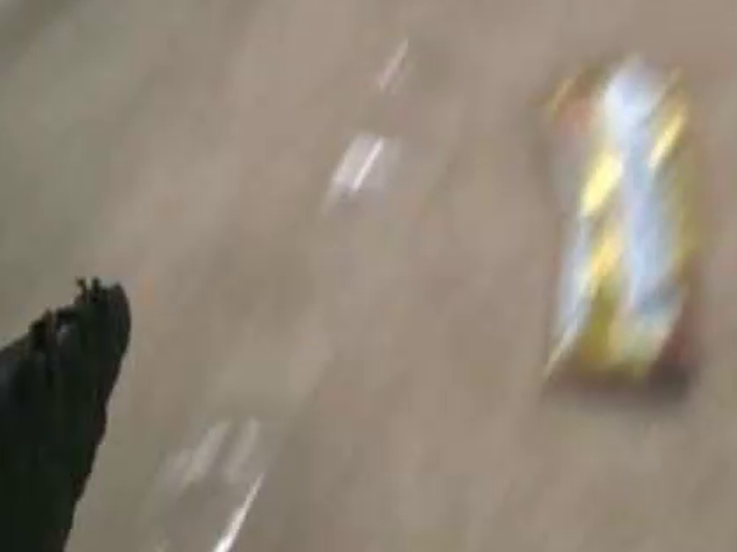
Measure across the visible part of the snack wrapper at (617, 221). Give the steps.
True size ≈ 8.1 cm
Endpoints: (561, 221), (700, 222)
Size in the image = √((700 - 561)² + (222 - 221)²) = 139 px
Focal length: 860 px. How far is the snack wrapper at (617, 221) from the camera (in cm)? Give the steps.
Depth = focal length · true size / size in the image = 860 · 8.1 / 139 = 50.1 cm
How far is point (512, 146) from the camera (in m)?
0.534
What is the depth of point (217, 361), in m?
0.445
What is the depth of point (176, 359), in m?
0.445
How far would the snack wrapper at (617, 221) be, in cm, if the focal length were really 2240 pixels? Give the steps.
Depth = focal length · true size / size in the image = 2240 · 8.1 / 139 = 130.5 cm
